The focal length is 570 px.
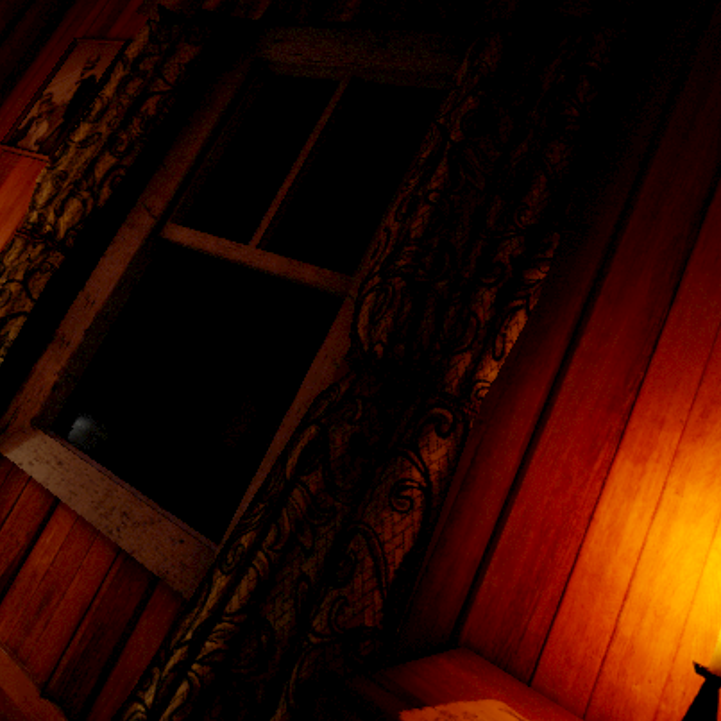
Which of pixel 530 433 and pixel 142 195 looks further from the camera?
pixel 142 195

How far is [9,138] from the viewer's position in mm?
2663

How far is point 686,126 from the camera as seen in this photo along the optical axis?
1253mm

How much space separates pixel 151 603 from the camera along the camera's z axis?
147 centimetres

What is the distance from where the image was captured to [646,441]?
1.07 meters

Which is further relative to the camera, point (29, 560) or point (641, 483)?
point (29, 560)

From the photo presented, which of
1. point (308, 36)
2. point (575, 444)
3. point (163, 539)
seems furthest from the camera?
point (308, 36)

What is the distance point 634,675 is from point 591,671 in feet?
0.23

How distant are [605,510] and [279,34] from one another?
188 cm

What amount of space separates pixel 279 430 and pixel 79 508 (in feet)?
2.01

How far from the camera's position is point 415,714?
679 millimetres

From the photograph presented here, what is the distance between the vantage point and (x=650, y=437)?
1.07 meters

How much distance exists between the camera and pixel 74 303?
6.42 ft

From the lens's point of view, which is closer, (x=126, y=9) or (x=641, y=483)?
(x=641, y=483)

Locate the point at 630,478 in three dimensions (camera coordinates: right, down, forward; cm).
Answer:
(52, 23, 107)

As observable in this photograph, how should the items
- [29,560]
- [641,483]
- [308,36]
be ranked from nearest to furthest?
1. [641,483]
2. [29,560]
3. [308,36]

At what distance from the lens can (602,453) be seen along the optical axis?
110 cm

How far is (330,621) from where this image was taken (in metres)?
1.06

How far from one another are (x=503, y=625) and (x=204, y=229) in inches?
58.6

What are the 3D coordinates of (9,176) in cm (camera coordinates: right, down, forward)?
(-149, -79, 256)

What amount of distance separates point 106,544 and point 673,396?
144 centimetres

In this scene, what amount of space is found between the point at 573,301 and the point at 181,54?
163 centimetres

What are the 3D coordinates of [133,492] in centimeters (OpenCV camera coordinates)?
(-60, 35, 162)
